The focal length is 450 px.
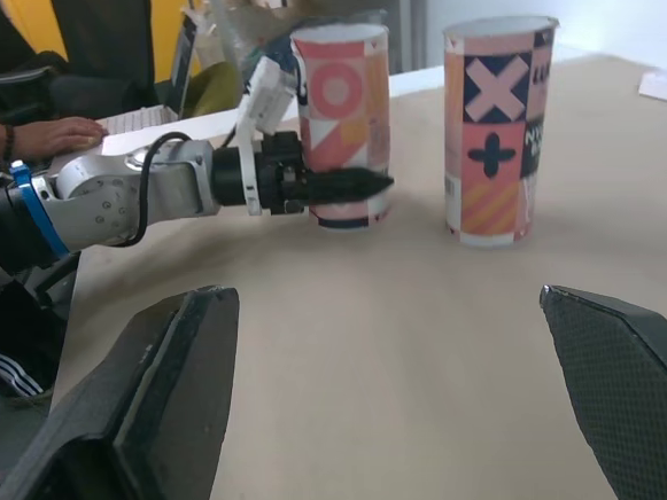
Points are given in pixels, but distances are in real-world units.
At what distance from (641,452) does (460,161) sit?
0.26 m

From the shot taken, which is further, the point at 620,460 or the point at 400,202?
the point at 400,202

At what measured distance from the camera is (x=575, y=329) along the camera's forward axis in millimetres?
87

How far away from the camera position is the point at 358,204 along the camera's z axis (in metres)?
0.36

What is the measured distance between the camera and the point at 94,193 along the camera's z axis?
32.7 centimetres

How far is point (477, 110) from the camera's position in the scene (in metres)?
0.28

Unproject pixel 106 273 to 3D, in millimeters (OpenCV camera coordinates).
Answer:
(-184, 19, 369)

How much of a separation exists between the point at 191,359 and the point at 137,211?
1.023 ft

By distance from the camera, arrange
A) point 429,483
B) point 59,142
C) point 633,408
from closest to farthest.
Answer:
point 633,408
point 429,483
point 59,142

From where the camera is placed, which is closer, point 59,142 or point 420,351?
point 420,351

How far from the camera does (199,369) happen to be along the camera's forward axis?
0.07 m

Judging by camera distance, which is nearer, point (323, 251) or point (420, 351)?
point (420, 351)

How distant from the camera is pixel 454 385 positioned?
234 millimetres

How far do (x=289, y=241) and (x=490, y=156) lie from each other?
16.8cm

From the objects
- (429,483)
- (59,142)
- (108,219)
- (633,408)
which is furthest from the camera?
(59,142)

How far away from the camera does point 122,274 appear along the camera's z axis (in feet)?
1.20

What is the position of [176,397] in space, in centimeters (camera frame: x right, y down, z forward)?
(-2.2, 2.1, 6.3)

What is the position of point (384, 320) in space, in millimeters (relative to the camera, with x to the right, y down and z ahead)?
(32, 44, 282)

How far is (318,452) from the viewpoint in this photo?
215mm

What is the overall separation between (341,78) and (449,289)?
164mm

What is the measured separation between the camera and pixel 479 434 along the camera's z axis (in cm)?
21.0

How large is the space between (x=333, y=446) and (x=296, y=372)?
0.05m
